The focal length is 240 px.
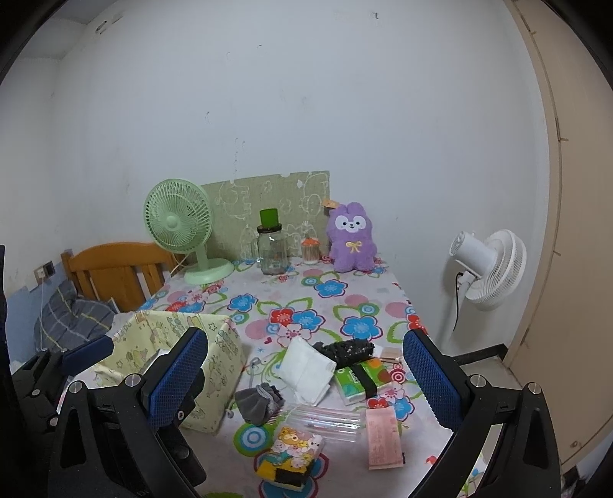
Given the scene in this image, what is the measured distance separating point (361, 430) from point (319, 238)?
63.9 cm

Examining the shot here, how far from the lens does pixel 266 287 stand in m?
0.631

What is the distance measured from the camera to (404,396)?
0.276 meters

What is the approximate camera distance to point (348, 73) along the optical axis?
575 mm

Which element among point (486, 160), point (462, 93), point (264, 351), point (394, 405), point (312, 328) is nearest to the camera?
point (394, 405)

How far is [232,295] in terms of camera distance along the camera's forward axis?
60.3 centimetres

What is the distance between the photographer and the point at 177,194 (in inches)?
21.04

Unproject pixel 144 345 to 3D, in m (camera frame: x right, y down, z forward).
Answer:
(-0.295, 0.152, 0.342)

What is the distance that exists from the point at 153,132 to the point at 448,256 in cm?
123.3

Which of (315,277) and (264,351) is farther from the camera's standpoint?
(315,277)

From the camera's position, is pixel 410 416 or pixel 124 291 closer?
pixel 410 416

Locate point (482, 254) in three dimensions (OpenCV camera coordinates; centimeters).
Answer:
(56.6, -2.5, 59.7)

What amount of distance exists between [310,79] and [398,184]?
1.503ft

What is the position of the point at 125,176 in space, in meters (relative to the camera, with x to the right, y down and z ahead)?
(-0.743, -0.358, 0.718)

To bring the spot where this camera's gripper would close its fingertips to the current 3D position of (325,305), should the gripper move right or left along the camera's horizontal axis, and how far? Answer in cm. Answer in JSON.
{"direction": "right", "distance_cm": 4.4}

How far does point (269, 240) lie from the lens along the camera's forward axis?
0.664 meters

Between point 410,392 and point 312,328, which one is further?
point 312,328

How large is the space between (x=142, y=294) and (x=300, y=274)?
2.619 ft

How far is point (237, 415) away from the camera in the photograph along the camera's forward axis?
0.271 meters

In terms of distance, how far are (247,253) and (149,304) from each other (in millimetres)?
390

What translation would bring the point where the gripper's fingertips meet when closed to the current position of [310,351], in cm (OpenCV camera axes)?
(0.7, 8.5, 17.9)

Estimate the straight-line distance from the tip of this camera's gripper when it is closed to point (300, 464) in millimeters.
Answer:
184

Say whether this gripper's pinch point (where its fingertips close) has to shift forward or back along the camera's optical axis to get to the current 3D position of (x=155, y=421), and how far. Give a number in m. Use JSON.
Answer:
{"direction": "back", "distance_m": 0.073}

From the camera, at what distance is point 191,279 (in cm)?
68.7

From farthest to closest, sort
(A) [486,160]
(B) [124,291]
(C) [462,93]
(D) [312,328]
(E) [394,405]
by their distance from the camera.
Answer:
(B) [124,291] → (A) [486,160] → (C) [462,93] → (D) [312,328] → (E) [394,405]

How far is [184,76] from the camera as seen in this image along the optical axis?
0.571 m

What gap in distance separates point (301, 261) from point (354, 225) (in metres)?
0.213
